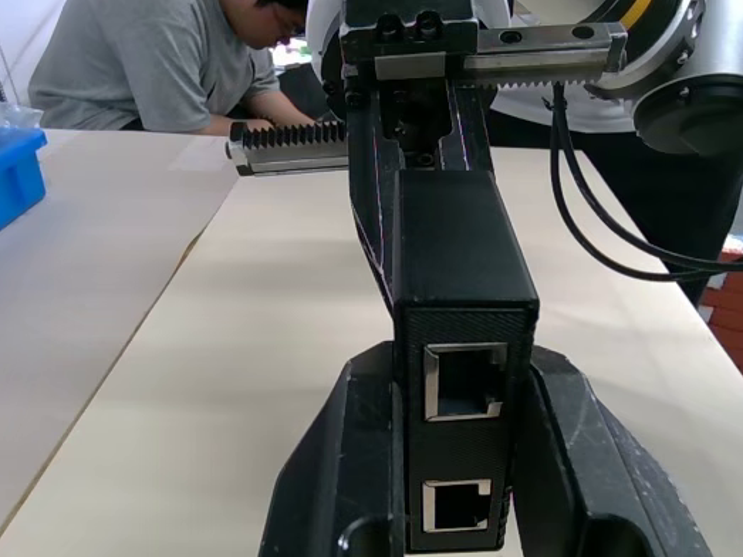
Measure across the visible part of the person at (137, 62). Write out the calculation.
Physical span ~ 43.2 cm
Edges: (39, 62), (272, 62)
Span in the image = 272 - 39 = 233 px
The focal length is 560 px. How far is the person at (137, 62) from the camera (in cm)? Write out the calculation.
Distance from the camera = focal length * physical span / span in the image = 560 * 43.2 / 233 = 103.8 cm
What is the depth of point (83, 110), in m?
1.029
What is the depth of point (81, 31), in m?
0.963
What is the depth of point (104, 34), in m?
0.955
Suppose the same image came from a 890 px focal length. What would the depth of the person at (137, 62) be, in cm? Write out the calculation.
Distance from the camera = focal length * physical span / span in the image = 890 * 43.2 / 233 = 165.0 cm
